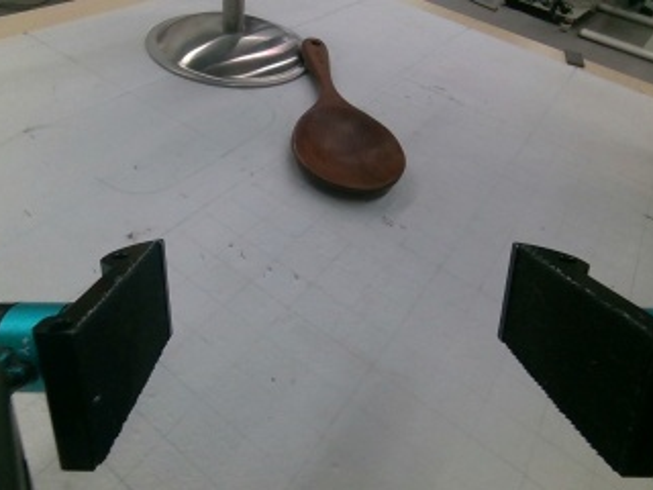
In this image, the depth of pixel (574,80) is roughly 48.4 cm.
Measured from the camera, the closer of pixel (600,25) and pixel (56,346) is pixel (56,346).
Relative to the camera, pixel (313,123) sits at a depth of 29.8 cm.
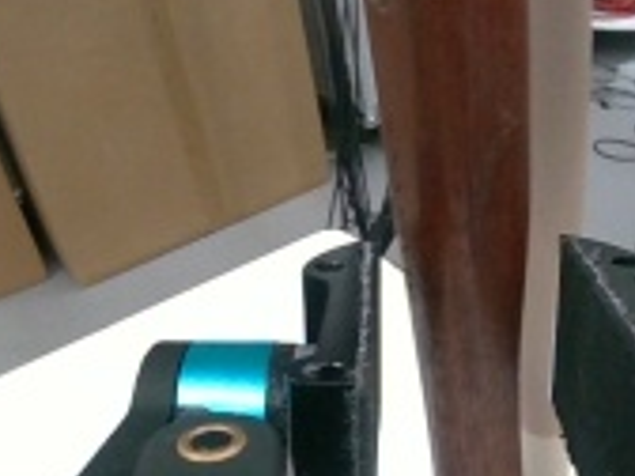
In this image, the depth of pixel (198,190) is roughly 213.5 cm.
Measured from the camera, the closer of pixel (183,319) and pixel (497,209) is pixel (497,209).
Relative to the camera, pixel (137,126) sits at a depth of 199.6 cm.
